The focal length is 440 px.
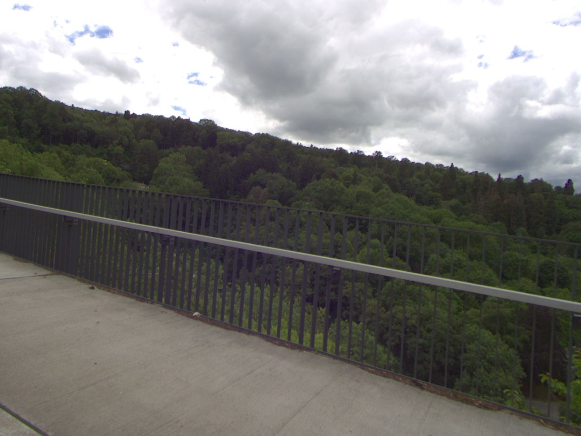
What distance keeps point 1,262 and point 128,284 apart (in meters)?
16.2

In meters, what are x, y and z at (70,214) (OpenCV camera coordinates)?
(-3.08, -0.04, 5.87)

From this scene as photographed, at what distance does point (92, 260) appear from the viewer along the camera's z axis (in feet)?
18.9

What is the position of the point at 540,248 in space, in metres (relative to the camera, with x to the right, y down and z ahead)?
(1.87, 0.22, 3.59)

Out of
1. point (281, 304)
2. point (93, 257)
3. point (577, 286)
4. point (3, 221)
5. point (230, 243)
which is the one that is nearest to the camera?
point (577, 286)

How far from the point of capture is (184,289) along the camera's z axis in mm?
22288

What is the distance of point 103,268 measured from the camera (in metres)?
5.70

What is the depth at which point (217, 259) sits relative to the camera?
4.78 metres

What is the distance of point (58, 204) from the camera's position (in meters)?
6.32

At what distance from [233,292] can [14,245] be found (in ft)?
132

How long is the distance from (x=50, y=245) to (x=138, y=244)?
1923 mm

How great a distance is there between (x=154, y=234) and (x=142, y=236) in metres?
0.41

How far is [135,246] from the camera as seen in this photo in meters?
5.43

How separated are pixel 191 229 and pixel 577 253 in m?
3.67

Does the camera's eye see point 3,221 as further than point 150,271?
Yes

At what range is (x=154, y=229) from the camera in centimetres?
509

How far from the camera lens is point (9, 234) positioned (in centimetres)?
692

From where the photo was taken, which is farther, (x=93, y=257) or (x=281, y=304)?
(x=281, y=304)

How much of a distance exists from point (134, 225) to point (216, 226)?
116cm

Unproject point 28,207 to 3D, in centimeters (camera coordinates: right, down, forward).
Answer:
(-402, -15, 640)

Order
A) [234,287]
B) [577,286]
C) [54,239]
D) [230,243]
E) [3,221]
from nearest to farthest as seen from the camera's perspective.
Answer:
[577,286], [230,243], [54,239], [3,221], [234,287]

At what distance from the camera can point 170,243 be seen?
5161mm

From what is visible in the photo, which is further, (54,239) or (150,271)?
(54,239)
